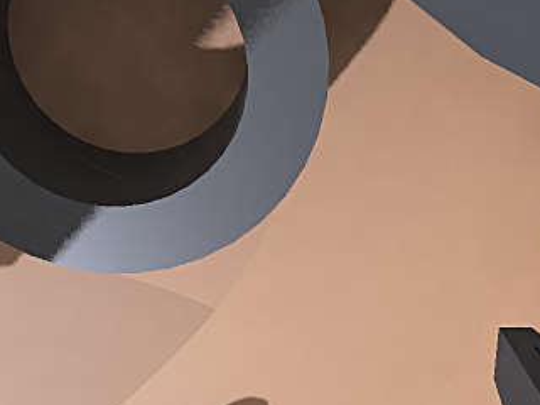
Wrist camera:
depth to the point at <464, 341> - 0.134 m.
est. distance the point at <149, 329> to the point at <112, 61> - 0.042 m.
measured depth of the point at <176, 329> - 0.133 m.
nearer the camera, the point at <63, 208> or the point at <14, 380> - The point at <63, 208>.
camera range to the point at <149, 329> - 0.133 m.
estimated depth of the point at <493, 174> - 0.123 m.
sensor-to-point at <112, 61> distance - 0.117 m.
